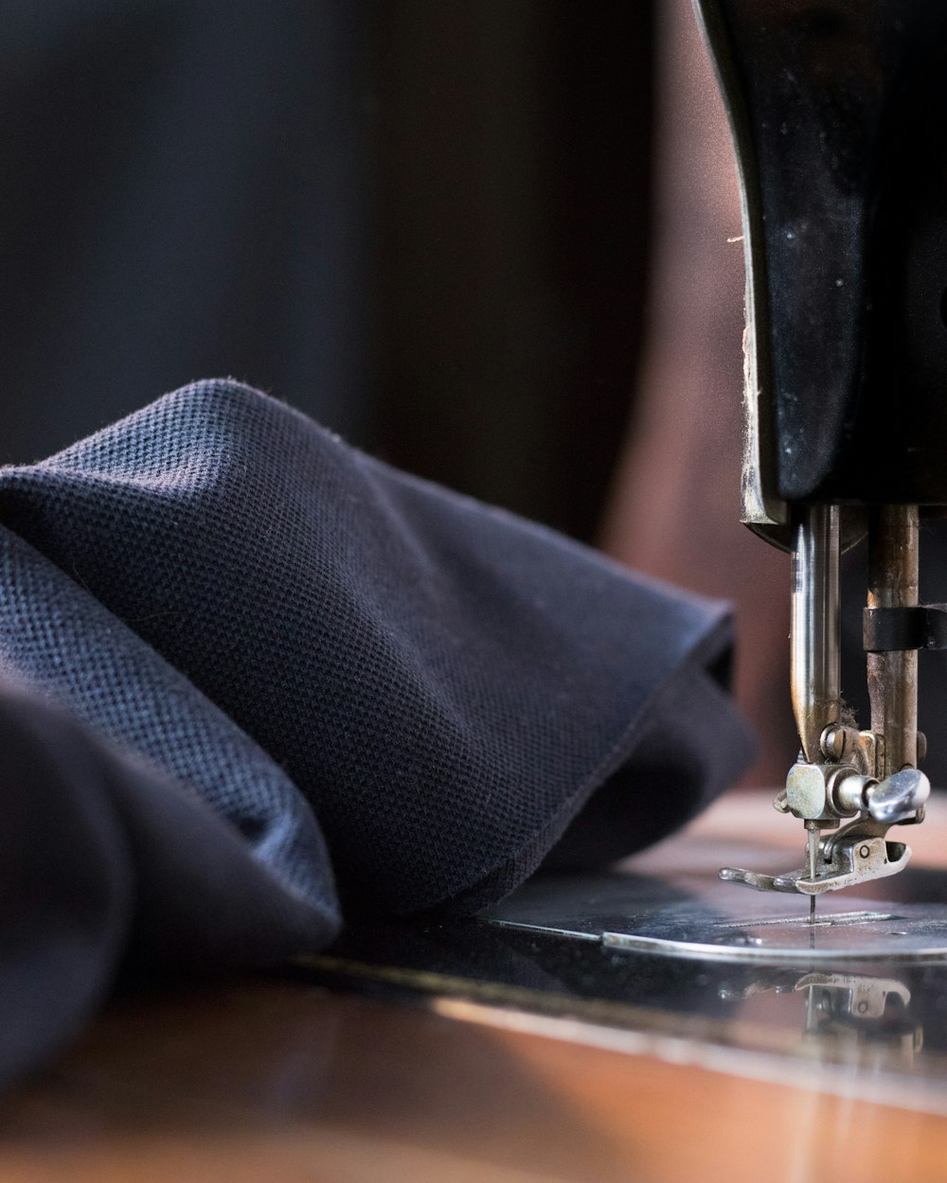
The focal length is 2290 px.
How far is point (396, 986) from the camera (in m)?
0.321
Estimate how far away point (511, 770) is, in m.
0.384
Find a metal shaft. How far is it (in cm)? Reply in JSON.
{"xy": [896, 663], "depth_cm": 37.7}
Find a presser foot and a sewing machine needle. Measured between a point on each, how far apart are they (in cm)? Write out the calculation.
Presser foot: pixel (833, 864), depth ≈ 37.2 cm
Sewing machine needle: pixel (812, 865), depth ≈ 37.0 cm
Difference in the image plane ≈ 0.4 cm
Depth difference = 37.2 - 37.0 = 0.2 cm
Total distance = √(difference in the image plane² + depth difference²) = √(0.4² + 0.2²) = 0.4 cm
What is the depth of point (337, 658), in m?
0.368
